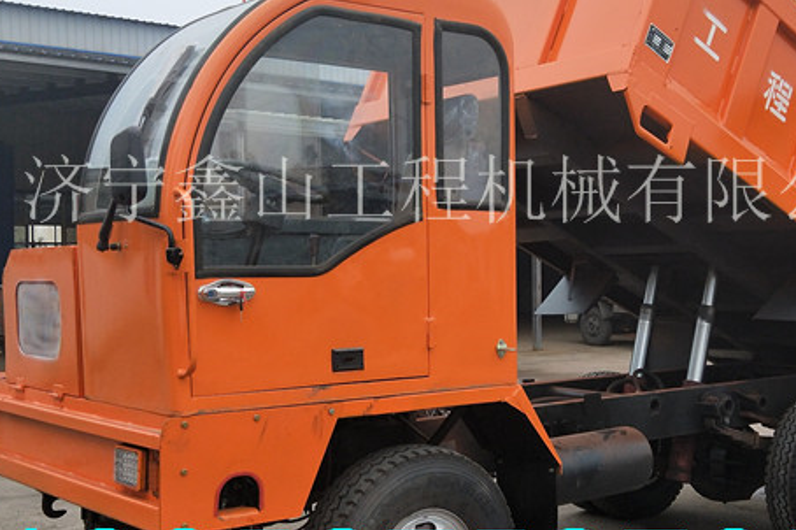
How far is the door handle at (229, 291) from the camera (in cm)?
286.0
